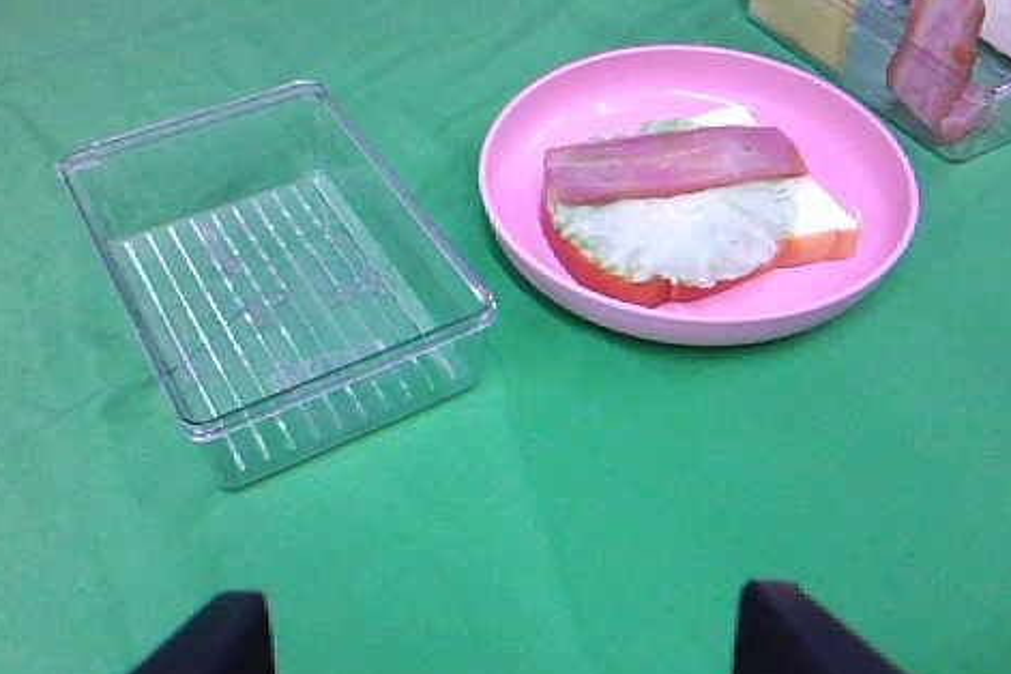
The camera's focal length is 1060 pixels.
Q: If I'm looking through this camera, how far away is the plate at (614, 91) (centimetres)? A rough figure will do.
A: 58 centimetres
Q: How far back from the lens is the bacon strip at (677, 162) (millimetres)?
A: 520 millimetres
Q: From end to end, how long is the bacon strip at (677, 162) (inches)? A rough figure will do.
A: 5 inches
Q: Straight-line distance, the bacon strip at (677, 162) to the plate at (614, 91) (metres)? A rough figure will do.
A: 0.08 metres
